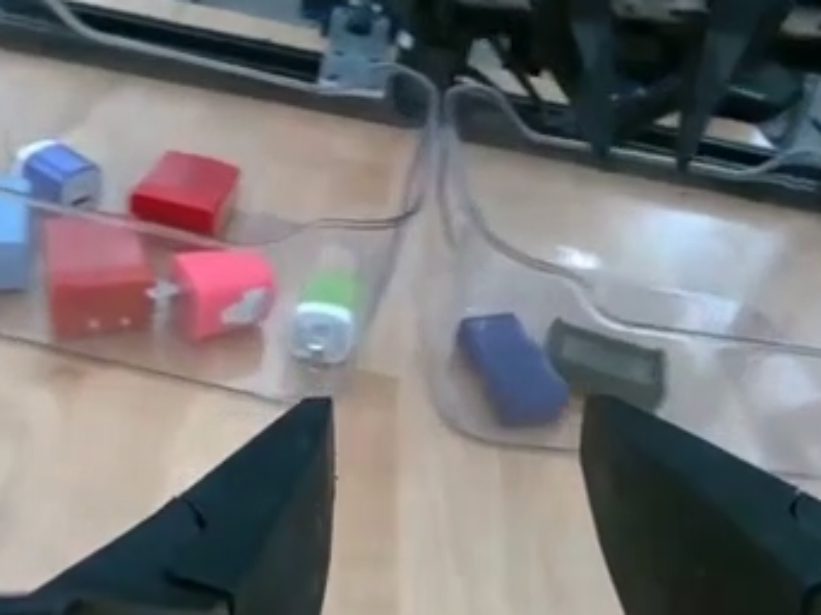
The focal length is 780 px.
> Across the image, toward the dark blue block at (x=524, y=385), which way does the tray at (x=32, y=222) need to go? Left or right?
right
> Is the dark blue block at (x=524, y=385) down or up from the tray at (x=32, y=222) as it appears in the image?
down
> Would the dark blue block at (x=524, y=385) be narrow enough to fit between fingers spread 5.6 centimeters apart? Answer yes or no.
Yes
